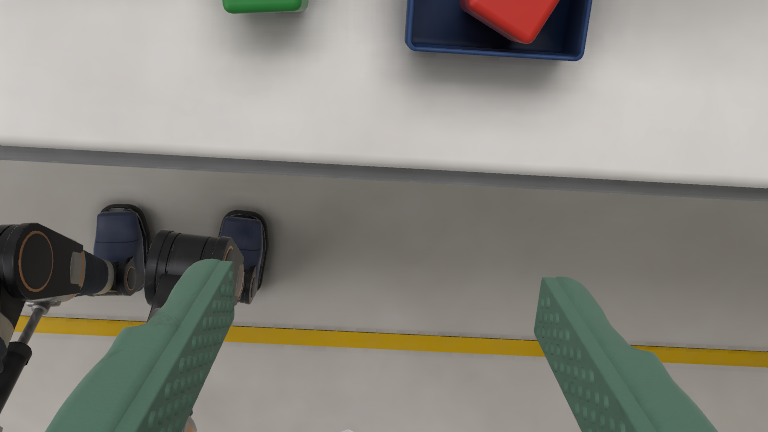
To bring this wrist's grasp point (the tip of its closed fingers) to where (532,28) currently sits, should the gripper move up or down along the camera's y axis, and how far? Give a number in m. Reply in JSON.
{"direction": "up", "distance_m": 0.143}

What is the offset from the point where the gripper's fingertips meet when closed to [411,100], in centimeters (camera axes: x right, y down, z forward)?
(2.0, -10.9, 30.8)

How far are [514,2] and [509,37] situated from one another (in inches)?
1.37

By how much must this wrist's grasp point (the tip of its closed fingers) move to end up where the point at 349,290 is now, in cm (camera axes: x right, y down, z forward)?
(-7.8, 14.5, 123.2)

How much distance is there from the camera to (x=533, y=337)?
1.441 meters

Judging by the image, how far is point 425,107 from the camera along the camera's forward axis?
0.477 meters

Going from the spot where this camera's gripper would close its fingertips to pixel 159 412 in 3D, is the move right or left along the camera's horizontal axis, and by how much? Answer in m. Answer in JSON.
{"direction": "left", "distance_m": 0.039}

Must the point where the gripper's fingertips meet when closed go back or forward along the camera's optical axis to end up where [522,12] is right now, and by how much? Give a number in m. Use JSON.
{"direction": "forward", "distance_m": 0.235}

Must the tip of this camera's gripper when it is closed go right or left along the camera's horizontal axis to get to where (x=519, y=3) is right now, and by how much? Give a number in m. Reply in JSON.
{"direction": "right", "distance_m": 0.086}

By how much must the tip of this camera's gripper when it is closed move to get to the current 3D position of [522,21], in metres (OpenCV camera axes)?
(0.089, -0.147, 0.237)

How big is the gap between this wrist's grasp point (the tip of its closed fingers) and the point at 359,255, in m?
1.209

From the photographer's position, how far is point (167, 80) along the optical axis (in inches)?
18.45

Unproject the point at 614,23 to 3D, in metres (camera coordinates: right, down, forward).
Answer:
(0.169, -0.141, 0.459)

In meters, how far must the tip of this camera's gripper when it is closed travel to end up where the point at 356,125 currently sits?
0.327

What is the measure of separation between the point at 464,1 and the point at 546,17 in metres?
0.055

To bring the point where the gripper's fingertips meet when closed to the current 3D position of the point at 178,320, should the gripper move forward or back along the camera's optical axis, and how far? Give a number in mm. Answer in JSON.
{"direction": "back", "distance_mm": 37}

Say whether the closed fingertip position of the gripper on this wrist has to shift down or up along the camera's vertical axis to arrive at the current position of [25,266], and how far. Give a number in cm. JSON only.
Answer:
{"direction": "down", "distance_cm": 4.9}

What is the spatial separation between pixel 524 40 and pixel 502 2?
1.13 inches

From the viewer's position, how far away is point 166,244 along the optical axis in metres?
0.880

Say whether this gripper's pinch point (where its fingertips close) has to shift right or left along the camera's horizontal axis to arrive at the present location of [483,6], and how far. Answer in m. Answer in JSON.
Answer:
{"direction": "right", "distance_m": 0.063}
